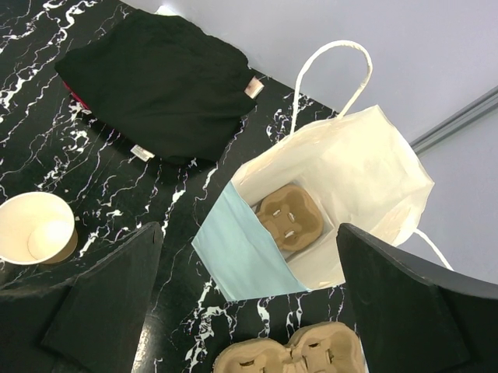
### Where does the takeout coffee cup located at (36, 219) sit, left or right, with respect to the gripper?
left

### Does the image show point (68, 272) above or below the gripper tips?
below

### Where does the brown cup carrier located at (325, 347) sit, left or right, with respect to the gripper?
right

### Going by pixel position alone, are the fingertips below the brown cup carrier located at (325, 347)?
no

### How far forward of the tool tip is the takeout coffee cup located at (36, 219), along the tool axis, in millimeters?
about 149 mm

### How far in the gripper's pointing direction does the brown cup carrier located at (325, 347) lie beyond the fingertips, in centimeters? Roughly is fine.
about 3 cm

